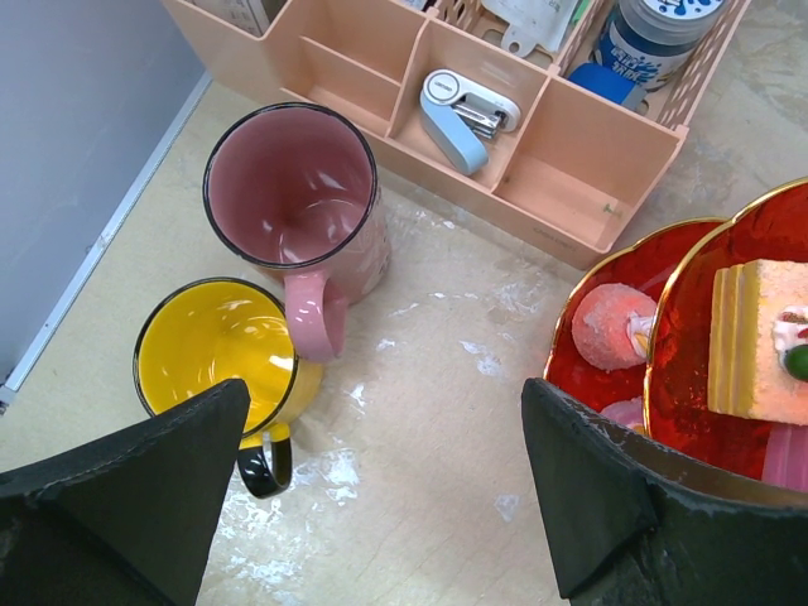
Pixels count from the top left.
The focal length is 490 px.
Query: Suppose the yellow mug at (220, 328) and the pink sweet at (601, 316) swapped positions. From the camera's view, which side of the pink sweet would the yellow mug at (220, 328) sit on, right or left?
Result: right
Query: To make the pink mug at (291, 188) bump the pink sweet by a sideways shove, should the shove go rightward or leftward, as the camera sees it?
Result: rightward
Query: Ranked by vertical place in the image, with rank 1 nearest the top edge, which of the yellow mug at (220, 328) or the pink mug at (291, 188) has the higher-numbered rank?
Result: the yellow mug
